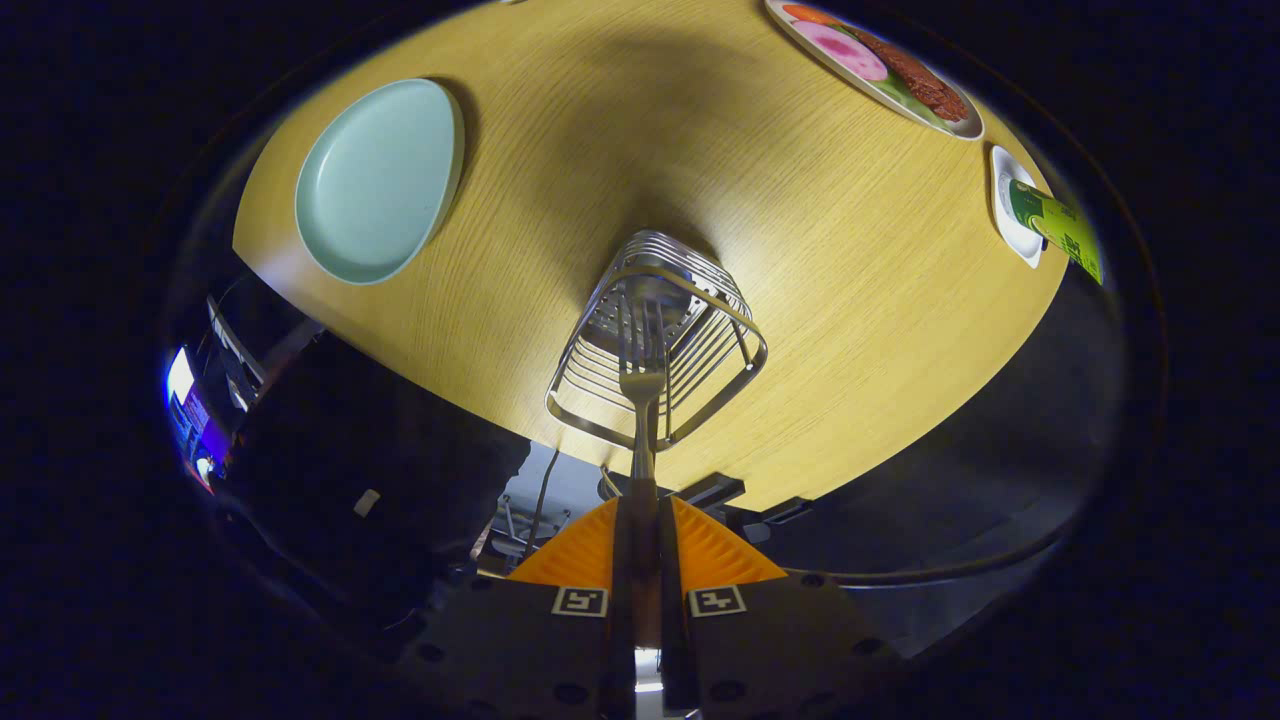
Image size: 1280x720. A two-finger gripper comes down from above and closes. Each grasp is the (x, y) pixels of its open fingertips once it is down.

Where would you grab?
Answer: [[678, 357], [761, 377]]

